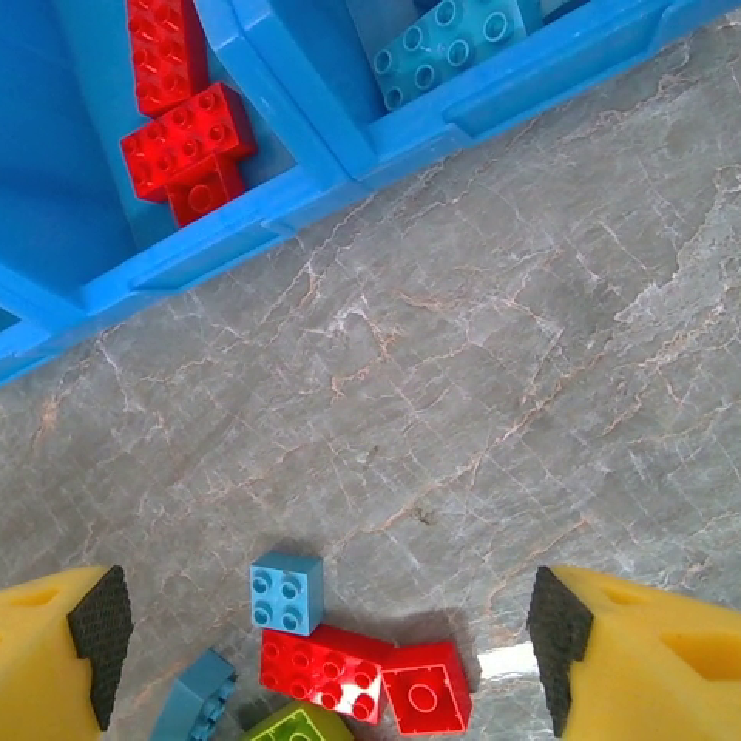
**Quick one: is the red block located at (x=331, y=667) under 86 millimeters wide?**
yes

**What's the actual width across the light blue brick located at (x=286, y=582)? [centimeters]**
around 3.6 centimeters

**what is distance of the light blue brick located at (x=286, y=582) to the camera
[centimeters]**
around 29.0 centimeters

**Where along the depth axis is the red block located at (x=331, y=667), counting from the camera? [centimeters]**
around 28.9 centimeters

